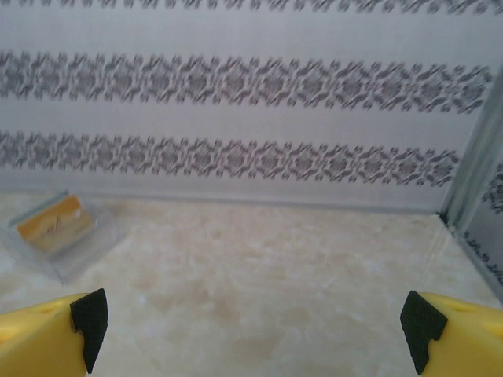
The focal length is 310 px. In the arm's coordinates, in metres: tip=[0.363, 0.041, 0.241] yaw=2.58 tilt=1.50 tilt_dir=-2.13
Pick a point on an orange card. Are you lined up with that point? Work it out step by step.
Orange card: at (53, 222)
Where the gripper would land if lowered vertically: below the picture
Error right in the picture ≈ -0.266 m
Error up in the picture ≈ 0.273 m
Picture right, in the arm's axes = (cos(yaw), sin(yaw)) = (cos(2.58), sin(2.58)) = (-0.846, 0.533)
Picture up, in the arm's axes = (-sin(yaw), cos(yaw)) = (-0.533, -0.846)
Move = error right * picture right + error up * picture up = -0.266 * (-0.846, 0.533) + 0.273 * (-0.533, -0.846) = (0.080, -0.373) m
Goal = tip + move = (0.363, 0.041) + (0.080, -0.373) = (0.443, -0.332) m
Distance to move = sqrt(0.080^2 + (-0.373)^2) = 0.381 m
Lined up (within 0.02 m)? 0.381 >= 0.02, so no
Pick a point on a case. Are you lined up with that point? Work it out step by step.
Case: at (67, 243)
Where the gripper would land if lowered vertically: below the picture
Error right in the picture ≈ -0.256 m
Error up in the picture ≈ 0.270 m
Picture right, in the arm's axes = (cos(yaw), sin(yaw)) = (cos(2.58), sin(2.58)) = (-0.846, 0.533)
Picture up, in the arm's axes = (-sin(yaw), cos(yaw)) = (-0.533, -0.846)
Move = error right * picture right + error up * picture up = -0.256 * (-0.846, 0.533) + 0.270 * (-0.533, -0.846) = (0.073, -0.365) m
Goal = tip + move = (0.363, 0.041) + (0.073, -0.365) = (0.436, -0.324) m
Distance to move = sqrt(0.073^2 + (-0.365)^2) = 0.372 m
Lined up (within 0.02 m)? 0.372 >= 0.02, so no
